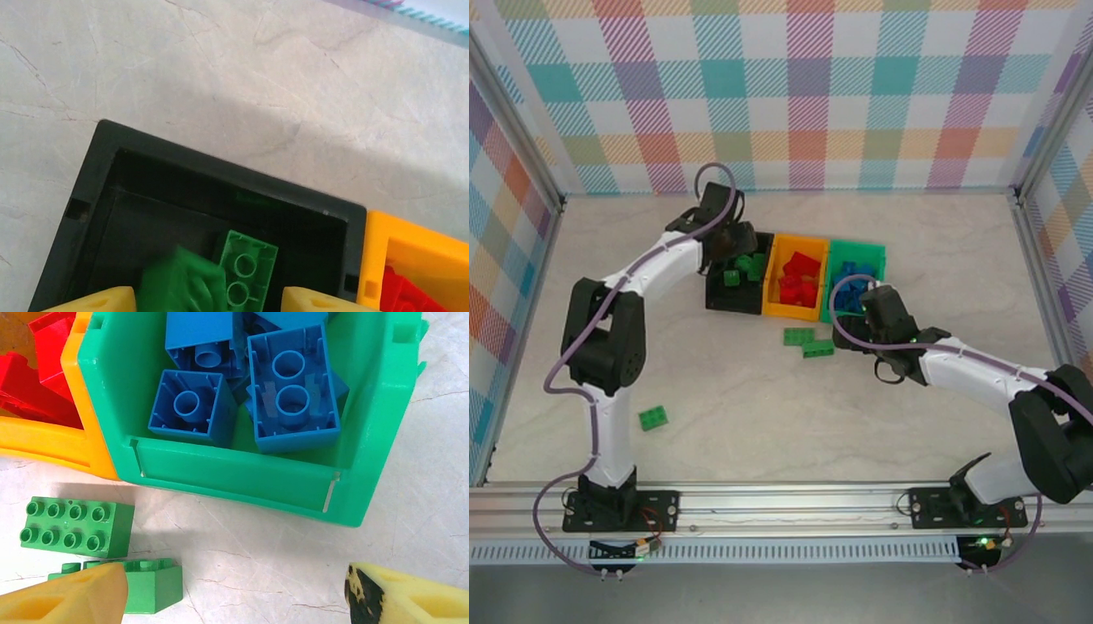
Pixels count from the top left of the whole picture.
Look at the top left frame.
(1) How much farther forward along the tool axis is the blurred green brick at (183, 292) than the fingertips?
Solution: 0.04 metres
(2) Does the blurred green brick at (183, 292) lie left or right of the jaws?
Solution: left
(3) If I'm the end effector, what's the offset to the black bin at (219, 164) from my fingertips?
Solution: 0.00 metres to the right, 0.02 metres up and 0.05 metres forward
